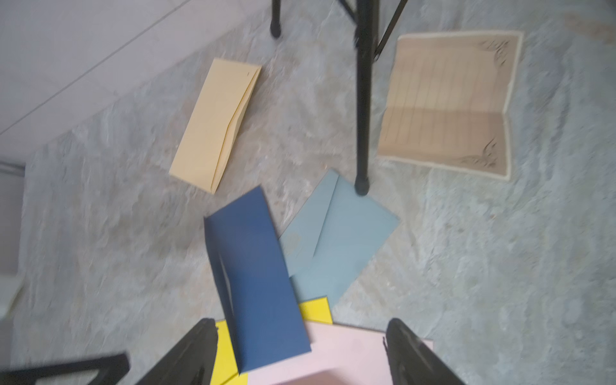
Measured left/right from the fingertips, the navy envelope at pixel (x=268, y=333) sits 43 millimeters left.
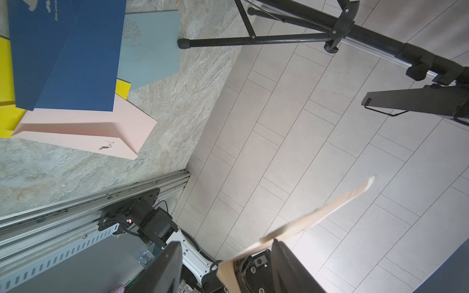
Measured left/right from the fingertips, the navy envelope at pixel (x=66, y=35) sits 173 millimeters left.
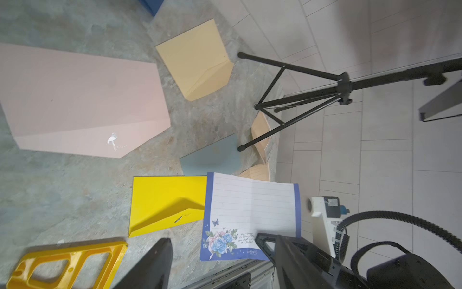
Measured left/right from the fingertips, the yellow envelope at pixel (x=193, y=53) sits 78 millimeters left.
